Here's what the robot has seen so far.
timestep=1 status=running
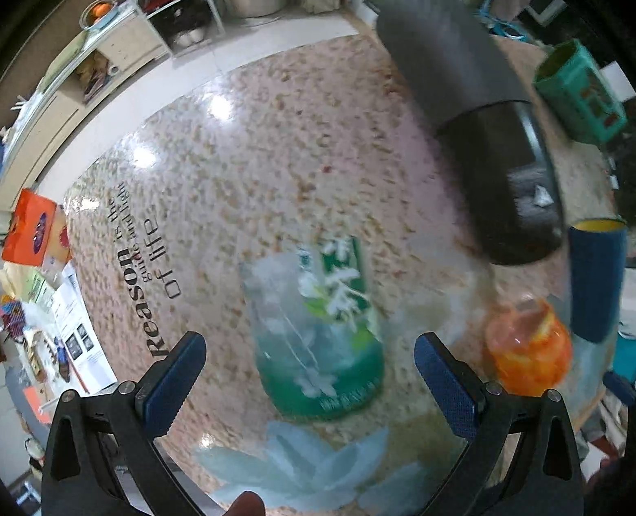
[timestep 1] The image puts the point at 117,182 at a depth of 0.146 m.
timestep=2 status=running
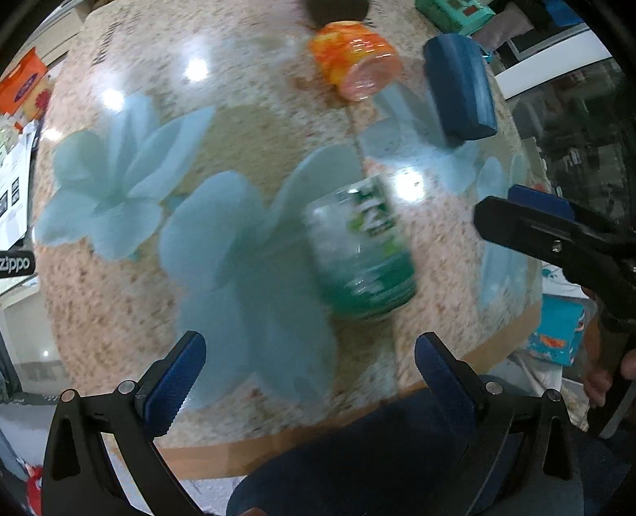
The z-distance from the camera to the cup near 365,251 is 0.135 m.
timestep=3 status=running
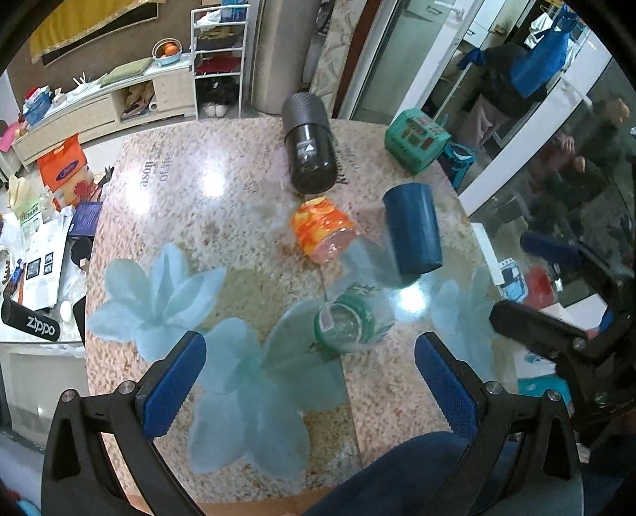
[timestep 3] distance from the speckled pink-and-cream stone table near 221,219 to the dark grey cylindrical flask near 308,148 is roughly 0.147 m
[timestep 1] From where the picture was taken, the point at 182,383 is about 0.080 m away.
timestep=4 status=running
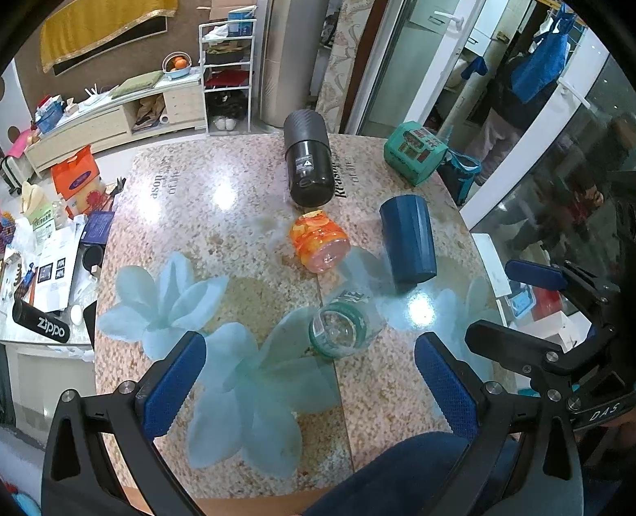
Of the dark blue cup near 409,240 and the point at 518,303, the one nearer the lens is the dark blue cup near 409,240.
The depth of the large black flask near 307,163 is 0.331 m.
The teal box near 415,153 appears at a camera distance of 0.391 m.
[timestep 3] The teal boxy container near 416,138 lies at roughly 0.373 m from the camera.
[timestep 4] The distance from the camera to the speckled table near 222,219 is 0.343 m.
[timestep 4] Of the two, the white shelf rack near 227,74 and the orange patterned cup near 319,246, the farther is the white shelf rack.
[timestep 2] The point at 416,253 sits 0.214 m from the camera.
